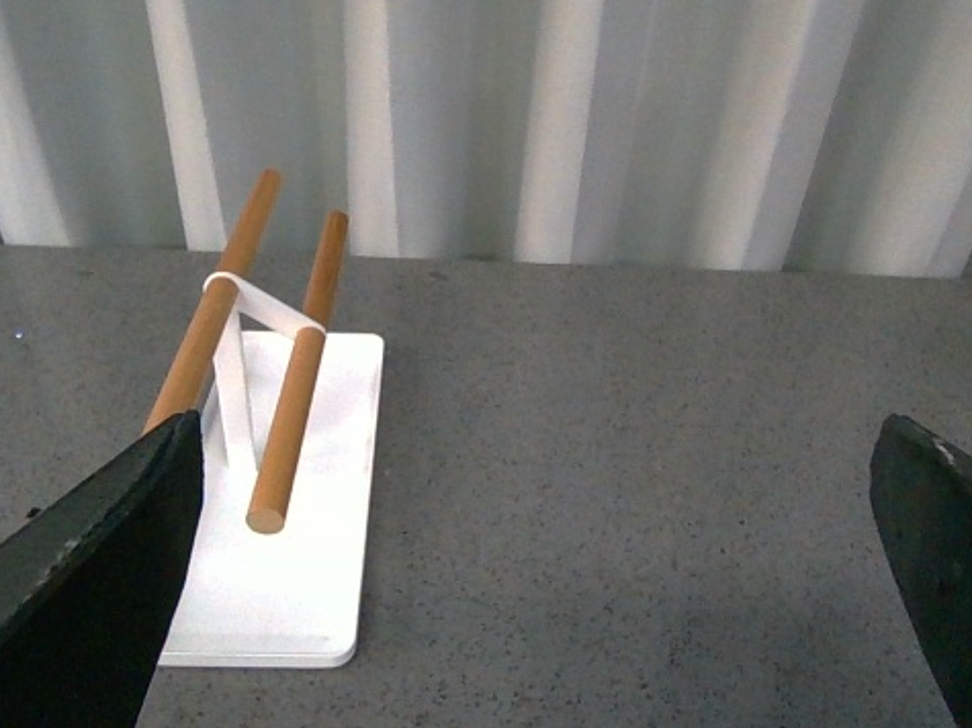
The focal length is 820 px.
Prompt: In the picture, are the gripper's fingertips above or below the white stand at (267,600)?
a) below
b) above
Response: b) above

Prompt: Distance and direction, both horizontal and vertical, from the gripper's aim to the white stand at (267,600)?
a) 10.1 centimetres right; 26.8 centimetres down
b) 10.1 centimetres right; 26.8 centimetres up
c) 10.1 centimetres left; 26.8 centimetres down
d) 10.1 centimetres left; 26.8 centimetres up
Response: c) 10.1 centimetres left; 26.8 centimetres down

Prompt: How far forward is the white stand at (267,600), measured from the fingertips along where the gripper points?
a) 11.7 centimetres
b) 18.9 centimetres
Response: b) 18.9 centimetres

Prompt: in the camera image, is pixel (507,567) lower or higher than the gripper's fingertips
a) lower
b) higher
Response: a) lower

